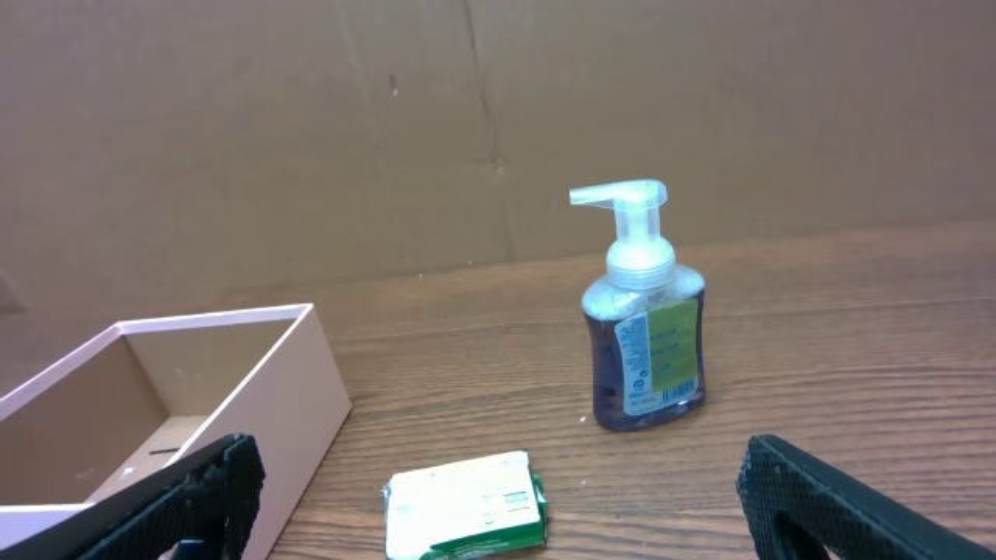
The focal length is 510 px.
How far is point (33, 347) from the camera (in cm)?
67.7
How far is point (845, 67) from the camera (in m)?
0.49
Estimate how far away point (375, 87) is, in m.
0.57
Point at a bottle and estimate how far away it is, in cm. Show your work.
Location: (645, 301)
Edges: (584, 310), (704, 297)
Size in the image = sqrt((704 - 584)^2 + (310 - 297)^2) = 121 px
Real size ≈ 7.7 cm
Distance from the camera = focal length * real size / size in the image = 510 * 7.7 / 121 = 32.5 cm
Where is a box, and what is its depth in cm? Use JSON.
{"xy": [175, 381], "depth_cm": 44.8}
